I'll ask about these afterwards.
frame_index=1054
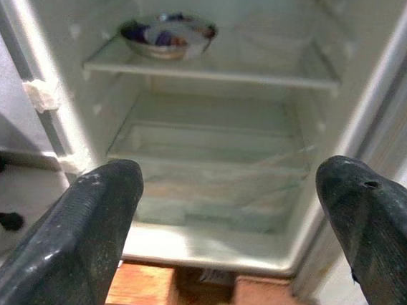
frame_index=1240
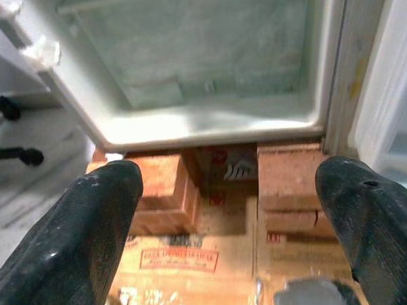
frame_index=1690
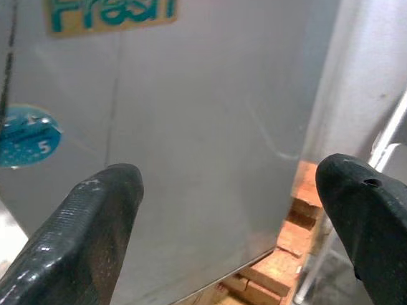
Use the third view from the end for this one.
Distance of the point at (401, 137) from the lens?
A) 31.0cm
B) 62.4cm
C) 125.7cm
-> A) 31.0cm
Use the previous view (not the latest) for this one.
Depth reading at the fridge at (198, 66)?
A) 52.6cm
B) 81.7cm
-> A) 52.6cm
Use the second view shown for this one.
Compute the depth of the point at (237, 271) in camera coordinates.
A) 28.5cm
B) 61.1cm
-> B) 61.1cm
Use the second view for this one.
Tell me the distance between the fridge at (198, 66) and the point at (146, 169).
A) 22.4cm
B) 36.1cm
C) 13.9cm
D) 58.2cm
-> A) 22.4cm
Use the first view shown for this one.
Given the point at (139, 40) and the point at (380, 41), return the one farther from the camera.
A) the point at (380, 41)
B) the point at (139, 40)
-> B) the point at (139, 40)
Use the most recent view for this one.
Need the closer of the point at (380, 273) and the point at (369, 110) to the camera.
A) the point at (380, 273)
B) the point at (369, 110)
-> A) the point at (380, 273)
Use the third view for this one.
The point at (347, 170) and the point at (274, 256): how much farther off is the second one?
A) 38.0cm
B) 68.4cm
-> B) 68.4cm
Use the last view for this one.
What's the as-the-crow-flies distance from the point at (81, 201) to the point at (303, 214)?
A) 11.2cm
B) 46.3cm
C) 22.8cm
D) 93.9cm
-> D) 93.9cm
